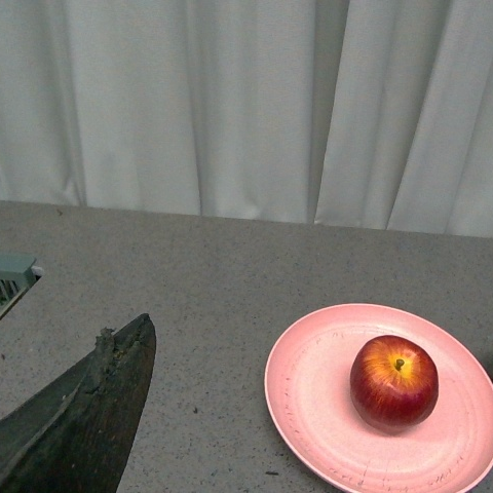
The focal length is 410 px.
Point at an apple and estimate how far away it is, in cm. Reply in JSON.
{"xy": [394, 385], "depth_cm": 34.4}
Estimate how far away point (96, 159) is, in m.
0.684
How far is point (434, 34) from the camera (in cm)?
54.9
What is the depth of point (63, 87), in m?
0.632
